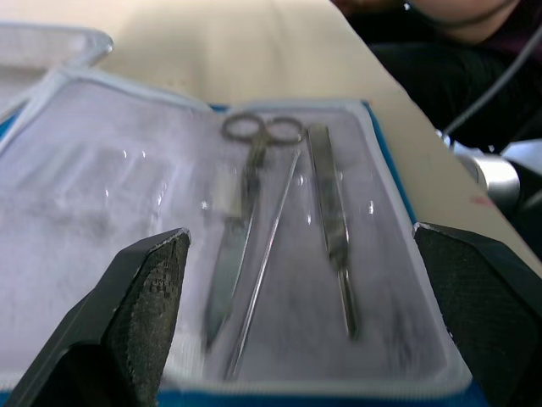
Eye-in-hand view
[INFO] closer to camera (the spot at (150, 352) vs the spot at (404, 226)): spot at (150, 352)
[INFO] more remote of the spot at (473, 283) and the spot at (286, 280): spot at (286, 280)
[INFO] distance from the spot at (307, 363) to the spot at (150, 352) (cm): 4.1
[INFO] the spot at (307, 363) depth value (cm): 8.8
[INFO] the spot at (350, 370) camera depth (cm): 8.6
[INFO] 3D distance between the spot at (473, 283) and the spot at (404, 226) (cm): 4.9
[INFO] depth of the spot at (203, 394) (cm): 8.2
